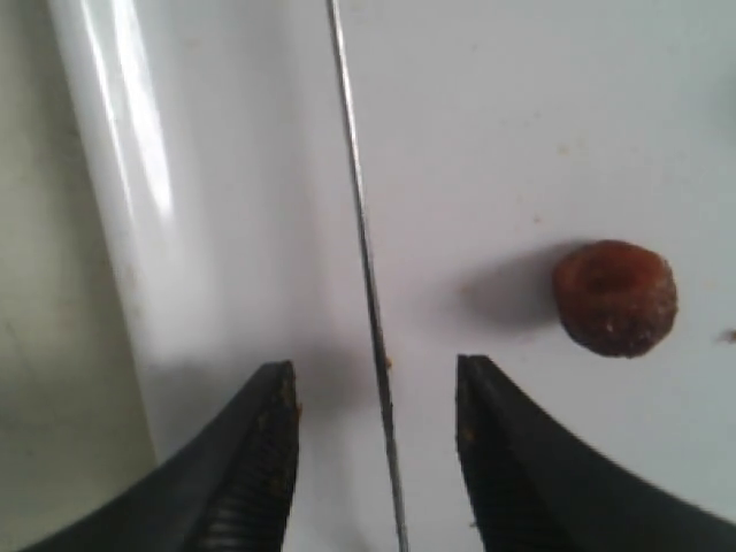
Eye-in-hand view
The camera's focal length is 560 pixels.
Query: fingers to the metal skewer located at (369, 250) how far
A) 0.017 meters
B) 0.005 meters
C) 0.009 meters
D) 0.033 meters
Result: D) 0.033 meters
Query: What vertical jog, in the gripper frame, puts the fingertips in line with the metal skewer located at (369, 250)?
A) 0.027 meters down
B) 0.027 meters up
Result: B) 0.027 meters up
